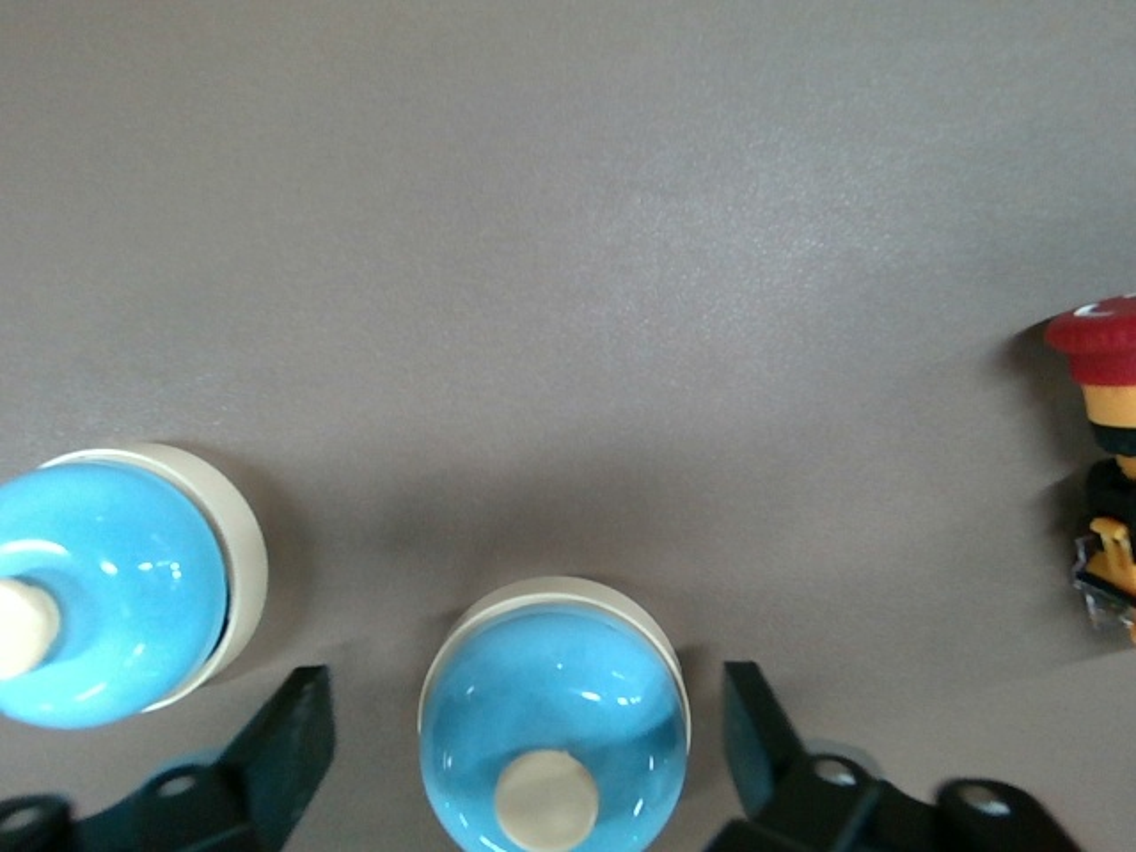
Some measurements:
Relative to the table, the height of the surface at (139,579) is 2.9 centimeters.
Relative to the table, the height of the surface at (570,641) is 3.0 centimeters.
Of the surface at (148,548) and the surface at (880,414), the surface at (880,414) is lower.
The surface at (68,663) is 3.6 centimeters above the table.
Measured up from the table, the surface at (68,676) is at 3.5 centimeters.
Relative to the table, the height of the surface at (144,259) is 0.0 centimeters.
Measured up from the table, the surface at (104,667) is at 3.3 centimeters.
